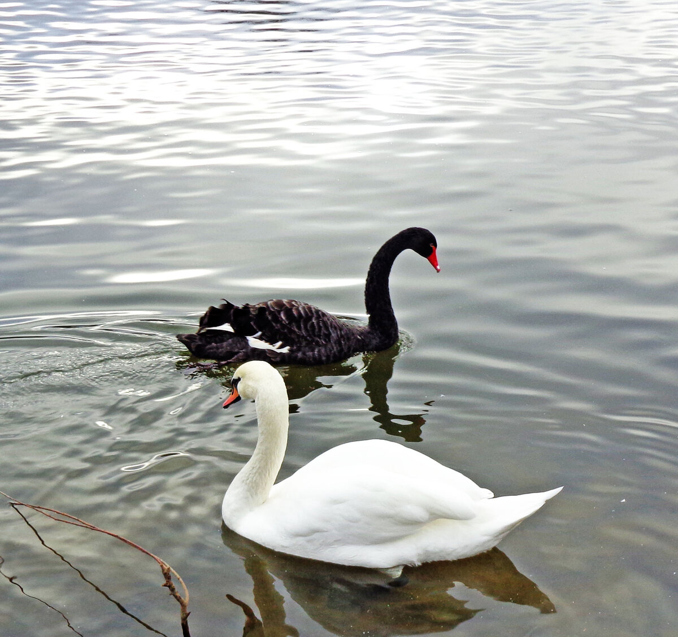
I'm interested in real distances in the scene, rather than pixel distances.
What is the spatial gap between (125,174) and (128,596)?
8.11 m

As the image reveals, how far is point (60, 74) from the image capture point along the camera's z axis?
17.5 metres

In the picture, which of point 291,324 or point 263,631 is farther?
point 291,324

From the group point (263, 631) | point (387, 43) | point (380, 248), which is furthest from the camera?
point (387, 43)

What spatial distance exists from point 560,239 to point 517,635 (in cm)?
579

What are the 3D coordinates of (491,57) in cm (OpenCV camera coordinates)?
(319, -545, 1850)

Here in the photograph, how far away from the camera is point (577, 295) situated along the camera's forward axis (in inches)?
320

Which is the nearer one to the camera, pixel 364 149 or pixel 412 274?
pixel 412 274

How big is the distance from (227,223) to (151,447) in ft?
14.9

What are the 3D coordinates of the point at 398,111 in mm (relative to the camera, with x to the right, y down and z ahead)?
(978, -3398, 14555)

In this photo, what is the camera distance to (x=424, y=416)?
634 cm

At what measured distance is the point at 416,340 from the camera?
7625 mm

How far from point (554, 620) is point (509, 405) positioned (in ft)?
7.25

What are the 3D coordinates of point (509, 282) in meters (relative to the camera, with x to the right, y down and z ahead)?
(1.63, -0.34, 8.45)

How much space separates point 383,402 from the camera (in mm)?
6641

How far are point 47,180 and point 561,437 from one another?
7980 millimetres

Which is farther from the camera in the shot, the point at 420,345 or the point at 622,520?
the point at 420,345

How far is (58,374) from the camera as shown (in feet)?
22.3

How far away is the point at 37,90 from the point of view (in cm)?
1623

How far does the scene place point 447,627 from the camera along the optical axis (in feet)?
14.1

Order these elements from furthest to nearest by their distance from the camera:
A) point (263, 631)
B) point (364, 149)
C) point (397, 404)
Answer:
1. point (364, 149)
2. point (397, 404)
3. point (263, 631)

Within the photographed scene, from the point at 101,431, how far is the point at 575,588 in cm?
323

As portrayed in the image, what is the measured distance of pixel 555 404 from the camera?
6.36 m
